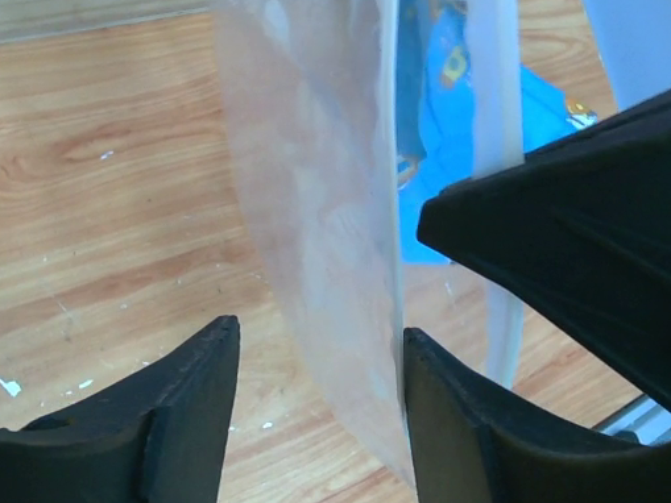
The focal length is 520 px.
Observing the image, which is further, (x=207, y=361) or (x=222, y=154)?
(x=222, y=154)

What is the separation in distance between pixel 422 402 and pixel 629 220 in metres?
0.058

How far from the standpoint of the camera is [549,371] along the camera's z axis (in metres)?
0.480

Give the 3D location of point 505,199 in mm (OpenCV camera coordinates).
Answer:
(37, -11, 115)

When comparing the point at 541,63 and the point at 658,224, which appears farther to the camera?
the point at 541,63

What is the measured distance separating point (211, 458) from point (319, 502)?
0.286 metres

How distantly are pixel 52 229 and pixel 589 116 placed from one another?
1.641 feet

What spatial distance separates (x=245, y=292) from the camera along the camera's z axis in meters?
0.372

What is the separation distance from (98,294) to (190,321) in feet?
0.205

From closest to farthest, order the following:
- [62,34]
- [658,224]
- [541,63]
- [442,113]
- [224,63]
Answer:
[658,224]
[62,34]
[224,63]
[442,113]
[541,63]

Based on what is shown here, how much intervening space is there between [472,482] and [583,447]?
0.065 ft

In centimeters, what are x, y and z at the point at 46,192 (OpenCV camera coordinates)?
(-18.7, -3.8, 32.7)

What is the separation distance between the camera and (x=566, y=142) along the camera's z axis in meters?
0.111

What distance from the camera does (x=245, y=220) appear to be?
0.378 meters

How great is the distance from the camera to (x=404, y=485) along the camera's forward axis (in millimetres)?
400

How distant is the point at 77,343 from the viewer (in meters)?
0.321

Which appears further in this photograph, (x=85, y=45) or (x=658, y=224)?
(x=85, y=45)

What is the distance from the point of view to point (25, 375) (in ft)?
1.003

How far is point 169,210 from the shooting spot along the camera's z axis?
0.358m

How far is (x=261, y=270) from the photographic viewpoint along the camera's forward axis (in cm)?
37.9

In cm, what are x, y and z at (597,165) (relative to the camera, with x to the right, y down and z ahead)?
(4.9, -1.6, 9.9)

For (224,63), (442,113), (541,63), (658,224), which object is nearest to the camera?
(658,224)

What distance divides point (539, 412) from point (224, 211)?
31.5 centimetres
